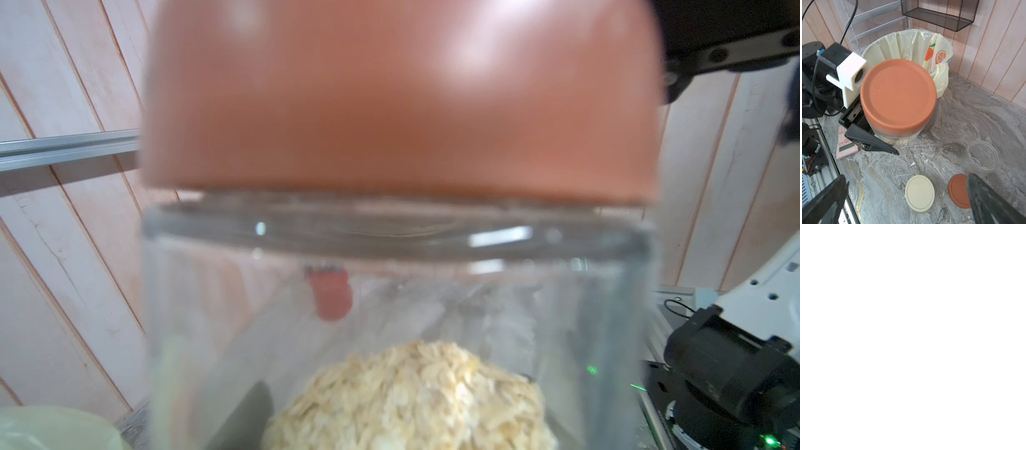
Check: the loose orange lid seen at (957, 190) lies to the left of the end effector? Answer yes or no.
No
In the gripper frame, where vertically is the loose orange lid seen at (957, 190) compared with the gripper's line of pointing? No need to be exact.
28 centimetres down
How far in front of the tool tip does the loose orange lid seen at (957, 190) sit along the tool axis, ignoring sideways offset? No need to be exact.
Around 17 centimetres
